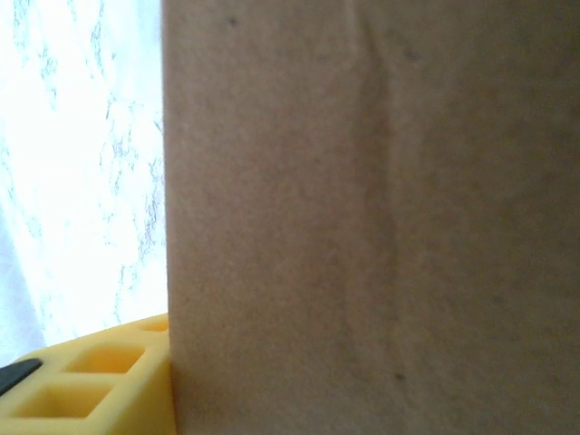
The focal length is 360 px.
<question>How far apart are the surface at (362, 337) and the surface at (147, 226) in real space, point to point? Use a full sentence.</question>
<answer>The distance separating the surface at (362, 337) and the surface at (147, 226) is roughly 32.2 centimeters.</answer>
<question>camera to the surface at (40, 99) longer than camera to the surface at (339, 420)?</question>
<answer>Yes.</answer>
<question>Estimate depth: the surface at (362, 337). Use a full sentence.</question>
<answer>The surface at (362, 337) appears at a camera distance of 6.0 centimeters.</answer>
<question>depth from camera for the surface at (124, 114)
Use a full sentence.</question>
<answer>The surface at (124, 114) lies at roughly 30.2 centimeters from the camera.</answer>
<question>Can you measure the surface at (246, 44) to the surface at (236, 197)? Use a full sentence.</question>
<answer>As the crow flies, the surface at (246, 44) to the surface at (236, 197) is 2.6 centimeters.</answer>
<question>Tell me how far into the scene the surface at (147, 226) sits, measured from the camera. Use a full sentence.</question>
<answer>From the lens, the surface at (147, 226) is about 34.5 centimeters away.</answer>
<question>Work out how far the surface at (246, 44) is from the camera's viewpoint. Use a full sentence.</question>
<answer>The photo places the surface at (246, 44) at a depth of 6.0 centimeters.</answer>
